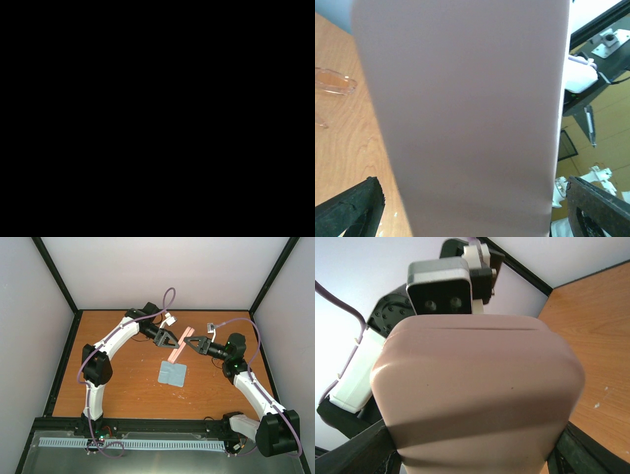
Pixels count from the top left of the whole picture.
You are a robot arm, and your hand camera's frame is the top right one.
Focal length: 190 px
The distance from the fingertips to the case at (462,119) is 42 millimeters.
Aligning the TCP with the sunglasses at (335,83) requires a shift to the left.
